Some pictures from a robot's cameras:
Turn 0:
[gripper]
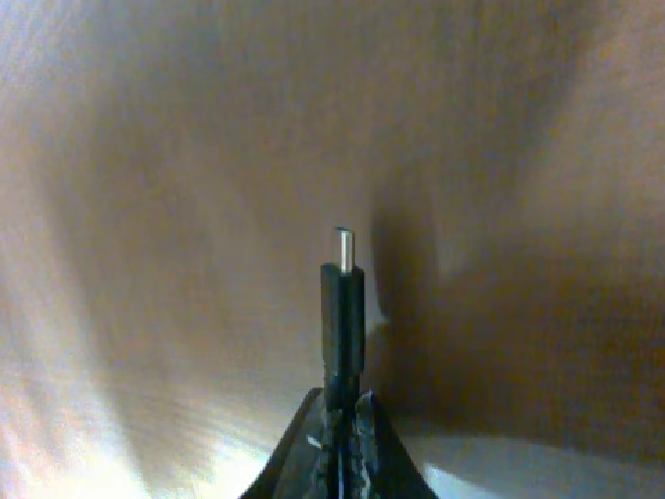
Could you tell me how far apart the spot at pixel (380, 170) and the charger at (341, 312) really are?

approx 0.026 meters

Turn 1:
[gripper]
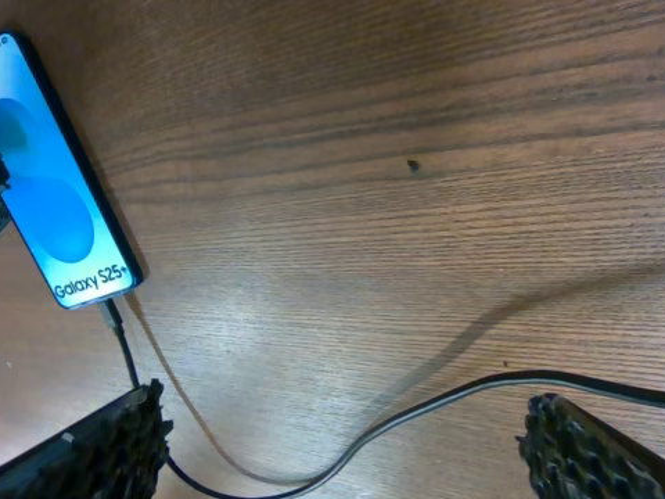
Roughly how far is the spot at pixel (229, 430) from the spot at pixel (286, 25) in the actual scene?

Roughly 0.245 meters in a straight line.

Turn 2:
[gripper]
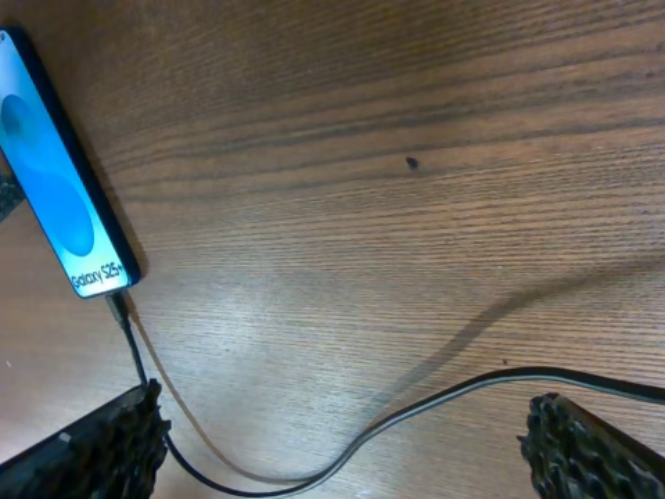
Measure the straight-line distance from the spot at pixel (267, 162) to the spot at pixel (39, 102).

Looks like 0.155 meters.

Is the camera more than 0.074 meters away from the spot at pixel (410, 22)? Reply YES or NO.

YES

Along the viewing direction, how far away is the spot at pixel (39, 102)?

The spot at pixel (39, 102) sits about 0.259 meters away.

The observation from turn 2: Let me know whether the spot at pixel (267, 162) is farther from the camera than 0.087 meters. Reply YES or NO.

YES

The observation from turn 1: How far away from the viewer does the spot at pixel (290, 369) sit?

I'd say 0.246 meters.

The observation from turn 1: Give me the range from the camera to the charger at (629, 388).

Its depth is about 0.157 meters.

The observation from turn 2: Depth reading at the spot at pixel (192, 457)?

It's roughly 0.338 meters from the lens.

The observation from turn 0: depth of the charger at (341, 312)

Its depth is about 0.078 meters.

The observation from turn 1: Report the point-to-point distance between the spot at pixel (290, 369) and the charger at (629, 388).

Straight line: 0.158 meters.

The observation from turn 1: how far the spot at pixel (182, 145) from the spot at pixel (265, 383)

About 0.139 meters, straight-line.

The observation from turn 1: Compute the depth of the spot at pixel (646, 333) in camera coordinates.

The depth is 0.148 meters.

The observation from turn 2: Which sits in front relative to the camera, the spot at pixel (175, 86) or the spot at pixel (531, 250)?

Should be the spot at pixel (531, 250).

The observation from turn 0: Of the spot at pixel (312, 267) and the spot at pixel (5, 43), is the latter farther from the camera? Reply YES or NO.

YES

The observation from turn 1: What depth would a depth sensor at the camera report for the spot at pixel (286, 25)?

It's roughly 0.175 meters from the lens.

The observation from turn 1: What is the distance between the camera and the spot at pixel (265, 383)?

Close to 0.261 meters.

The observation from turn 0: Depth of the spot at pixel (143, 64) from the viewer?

I'd say 0.125 meters.

